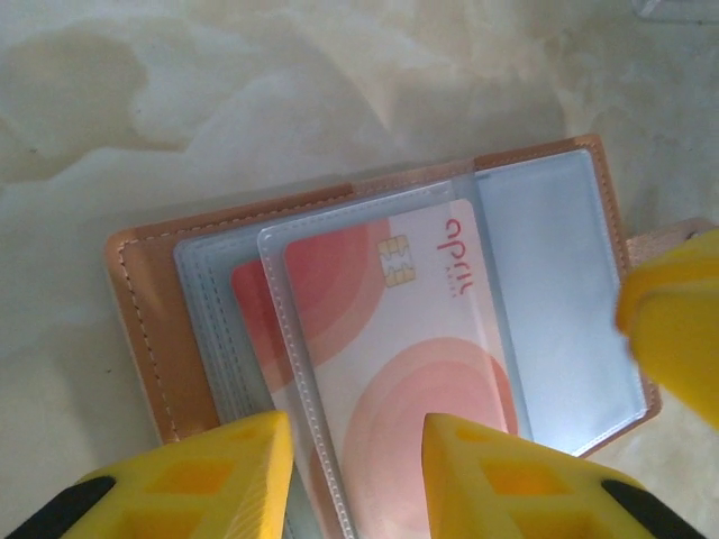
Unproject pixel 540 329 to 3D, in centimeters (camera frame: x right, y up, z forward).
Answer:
(5.9, -1.8, 13.9)

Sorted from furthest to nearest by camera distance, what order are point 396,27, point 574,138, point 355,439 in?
point 574,138 → point 396,27 → point 355,439

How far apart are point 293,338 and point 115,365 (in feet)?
0.122

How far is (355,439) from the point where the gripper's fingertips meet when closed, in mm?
10

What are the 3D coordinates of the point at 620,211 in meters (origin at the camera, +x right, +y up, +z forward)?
(0.105, 0.024, 0.171)

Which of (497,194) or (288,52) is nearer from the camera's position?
(288,52)

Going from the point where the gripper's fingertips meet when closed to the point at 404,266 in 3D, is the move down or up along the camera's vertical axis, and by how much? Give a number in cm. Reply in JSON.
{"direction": "up", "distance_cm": 3.6}

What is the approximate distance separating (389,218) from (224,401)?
0.185ft

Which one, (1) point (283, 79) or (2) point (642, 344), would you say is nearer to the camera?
(2) point (642, 344)

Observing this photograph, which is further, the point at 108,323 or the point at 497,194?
the point at 497,194

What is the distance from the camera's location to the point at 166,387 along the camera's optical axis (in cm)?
9.4

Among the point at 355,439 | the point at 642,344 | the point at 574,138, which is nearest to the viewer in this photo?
the point at 642,344

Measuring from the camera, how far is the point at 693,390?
74mm

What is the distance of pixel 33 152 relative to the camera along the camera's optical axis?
0.085 m

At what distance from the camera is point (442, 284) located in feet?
0.370

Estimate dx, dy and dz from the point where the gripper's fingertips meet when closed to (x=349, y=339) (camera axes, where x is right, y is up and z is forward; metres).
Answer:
(-0.001, 0.019, 0.008)

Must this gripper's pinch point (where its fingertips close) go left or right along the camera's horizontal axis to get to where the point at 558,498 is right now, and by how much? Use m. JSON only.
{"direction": "right", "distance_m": 0.027}

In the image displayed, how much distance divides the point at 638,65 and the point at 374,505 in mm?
194

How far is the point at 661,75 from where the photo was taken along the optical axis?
18.6cm

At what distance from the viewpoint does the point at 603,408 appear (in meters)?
0.151

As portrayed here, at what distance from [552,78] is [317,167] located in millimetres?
99

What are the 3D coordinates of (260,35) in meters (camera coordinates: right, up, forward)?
(-0.022, 0.057, 0.106)

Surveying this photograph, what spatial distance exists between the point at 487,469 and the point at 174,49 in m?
0.104

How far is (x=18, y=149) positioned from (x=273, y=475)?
0.078m

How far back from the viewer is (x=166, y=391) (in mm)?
94

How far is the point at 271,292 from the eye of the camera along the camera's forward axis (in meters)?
0.094

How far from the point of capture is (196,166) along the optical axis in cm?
9.9
